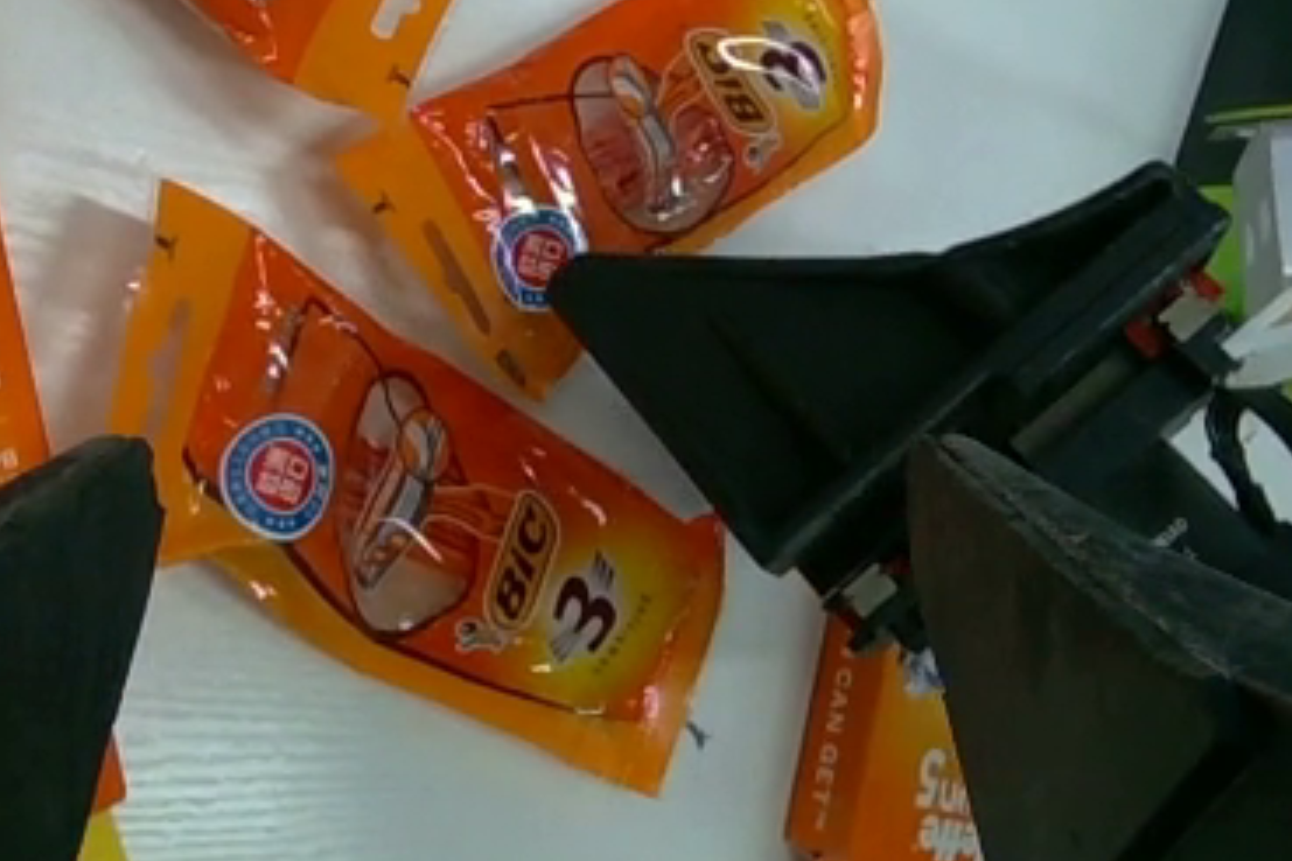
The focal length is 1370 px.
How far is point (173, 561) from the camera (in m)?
0.26
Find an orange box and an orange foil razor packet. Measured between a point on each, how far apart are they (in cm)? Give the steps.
Orange box: pixel (880, 803), depth ≈ 39.6 cm
Orange foil razor packet: pixel (421, 530), depth ≈ 30.9 cm
Gap across the image ≈ 15.4 cm
Depth gap = 39.6 - 30.9 = 8.7 cm
Total distance = sqrt(gap across the image^2 + depth gap^2) = sqrt(15.4^2 + 8.7^2) = 17.7 cm
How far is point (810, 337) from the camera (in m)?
0.27
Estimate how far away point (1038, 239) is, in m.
0.25
